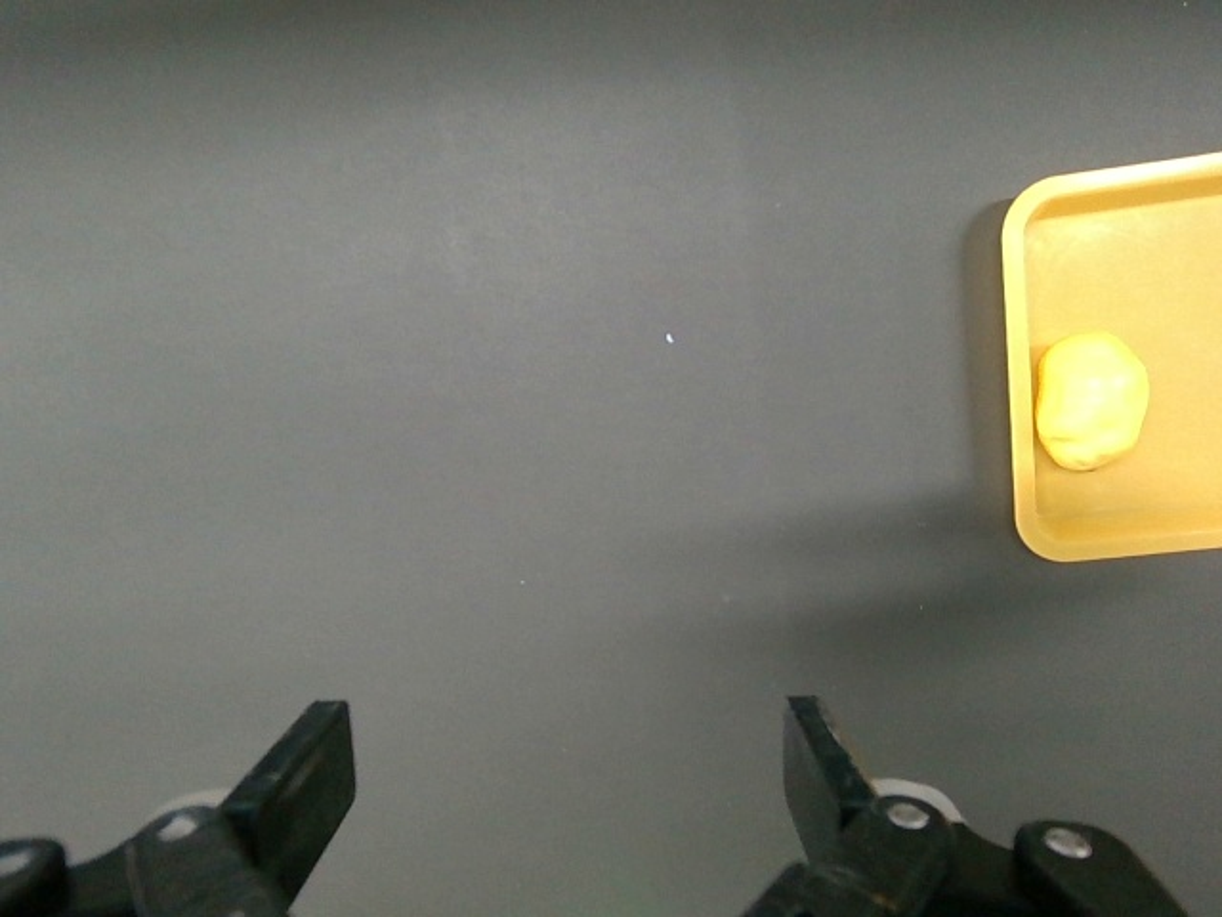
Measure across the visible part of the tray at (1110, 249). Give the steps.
Physical span ≈ 26.3 cm
Edges: (1112, 169), (1112, 556)
Span in the image = 556 - 169 = 387 px
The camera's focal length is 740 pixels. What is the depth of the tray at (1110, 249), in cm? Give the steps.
Distance from the camera = focal length * physical span / span in the image = 740 * 26.3 / 387 = 50.3 cm
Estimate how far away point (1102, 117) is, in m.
0.50
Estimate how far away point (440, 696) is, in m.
0.60
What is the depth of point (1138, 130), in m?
0.50
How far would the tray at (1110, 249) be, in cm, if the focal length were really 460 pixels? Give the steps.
Distance from the camera = focal length * physical span / span in the image = 460 * 26.3 / 387 = 31.3 cm
